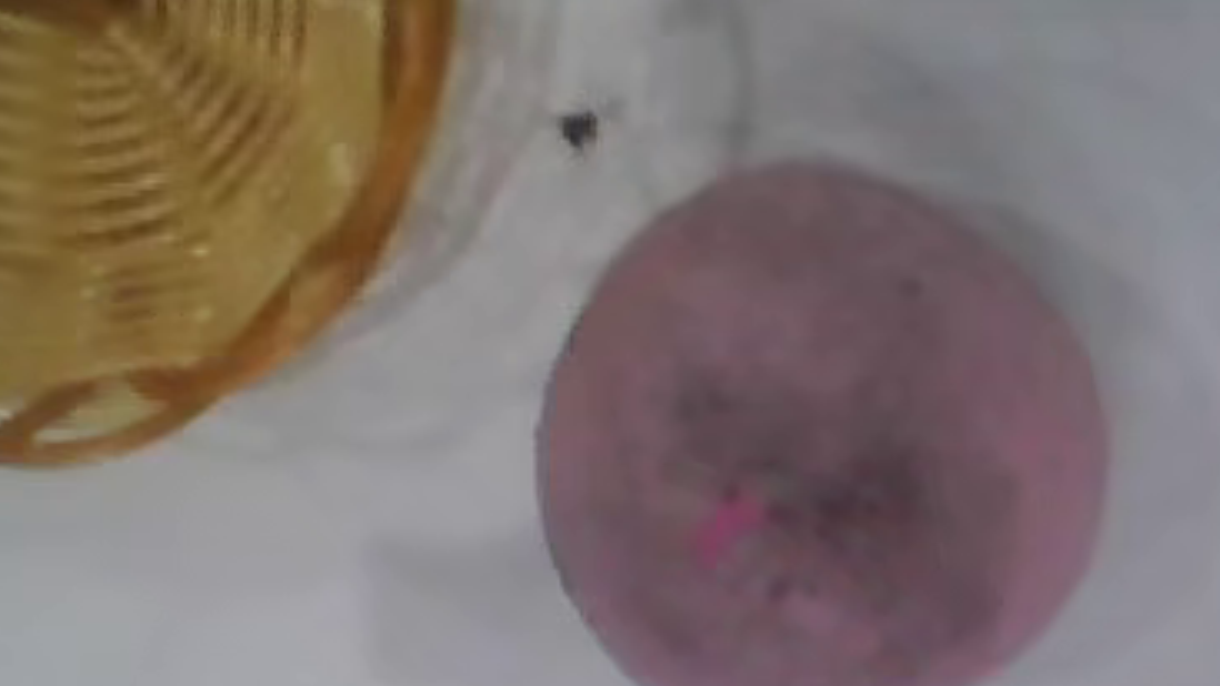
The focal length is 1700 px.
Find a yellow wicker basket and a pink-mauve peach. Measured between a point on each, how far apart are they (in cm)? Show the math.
Yellow wicker basket: at (45, 114), depth: about 21.4 cm
Pink-mauve peach: at (825, 447), depth: about 16.8 cm
Offset in the image plane: about 10.5 cm
Depth offset = 21.4 - 16.8 = 4.6 cm
Distance = sqrt(offset in the image plane^2 + depth offset^2) = sqrt(10.5^2 + 4.6^2) = 11.5 cm
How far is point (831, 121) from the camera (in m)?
0.210
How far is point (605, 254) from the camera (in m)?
0.219
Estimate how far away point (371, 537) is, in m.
0.233
